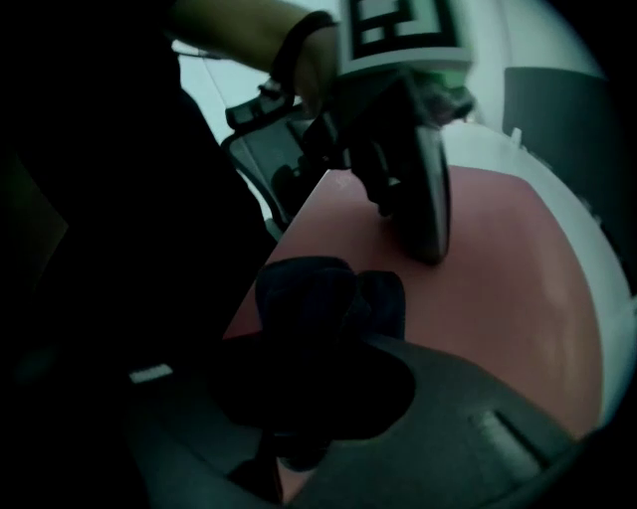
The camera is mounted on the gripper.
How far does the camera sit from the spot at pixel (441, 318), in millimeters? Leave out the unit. 88
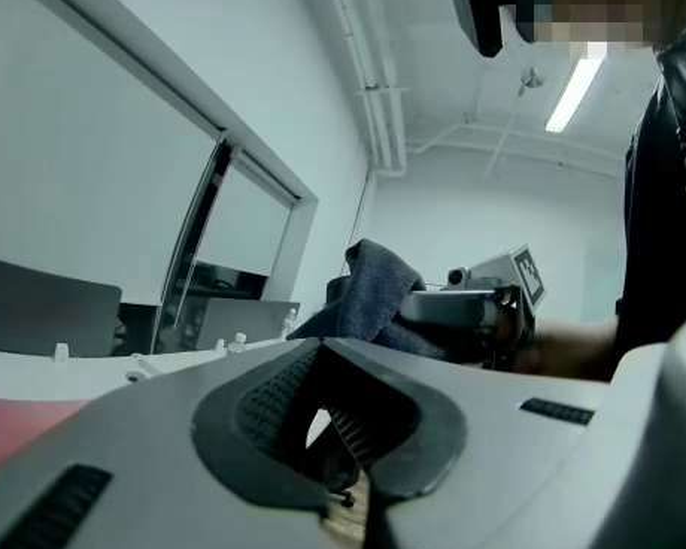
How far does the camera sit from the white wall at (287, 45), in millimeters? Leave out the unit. 834
